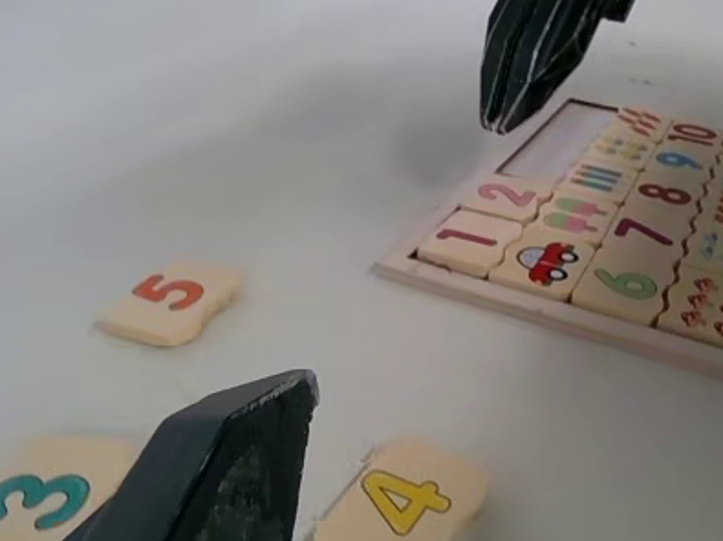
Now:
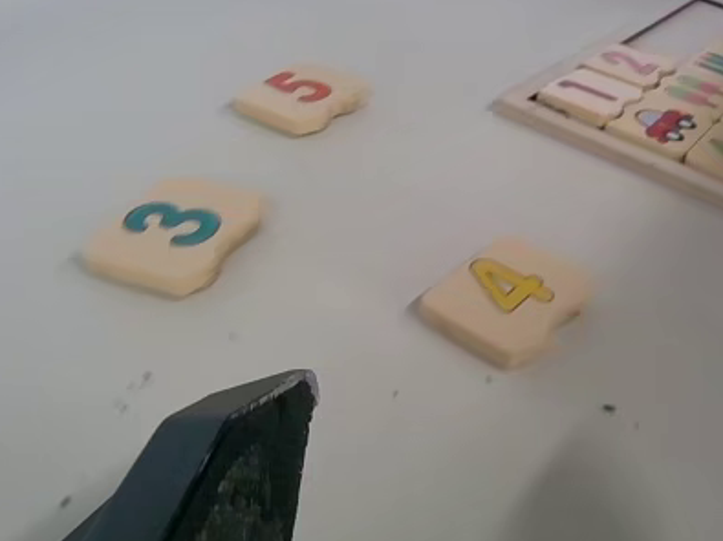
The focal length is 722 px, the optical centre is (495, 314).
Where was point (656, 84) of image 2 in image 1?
[535, 216]
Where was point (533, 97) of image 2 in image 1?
[413, 255]
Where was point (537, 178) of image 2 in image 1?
[424, 352]
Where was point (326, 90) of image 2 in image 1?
[199, 290]
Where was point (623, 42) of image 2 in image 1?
[498, 170]
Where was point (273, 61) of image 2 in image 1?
[136, 267]
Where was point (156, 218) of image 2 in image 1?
[17, 497]
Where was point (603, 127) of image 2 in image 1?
[486, 277]
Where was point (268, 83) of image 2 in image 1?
[135, 292]
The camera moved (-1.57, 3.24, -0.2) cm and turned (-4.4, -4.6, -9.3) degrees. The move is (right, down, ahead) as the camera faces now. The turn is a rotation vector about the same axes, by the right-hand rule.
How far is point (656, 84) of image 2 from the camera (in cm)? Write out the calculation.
In image 1: (535, 216)
Lens distortion: small
Without the rotation = (535, 216) rotated by (4.4, 4.6, 9.3) degrees = (614, 171)
Shift in y = 171 - 84 = 87 px
Pixels from centre = 171 - 314 = -143 px
Depth = (focal length * move down - pixels from centre * move ahead) / shift = (722 * 3.24 - (-143) * (-0.2)) / 87 = (2339.28 - 28.6) / 87 = 2310.68 / 87 = 26.6 cm
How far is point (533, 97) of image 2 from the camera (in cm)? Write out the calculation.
In image 1: (413, 255)
Lens distortion: small
Without the rotation = (413, 255) rotated by (4.4, 4.6, 9.3) degrees = (486, 192)
Shift in y = 192 - 97 = 95 px
Pixels from centre = 192 - 314 = -122 px
Depth = (focal length * move down - pixels from centre * move ahead) / shift = (722 * 3.24 - (-122) * (-0.2)) / 95 = (2339.28 - 24.4) / 95 = 2314.88 / 95 = 24.4 cm
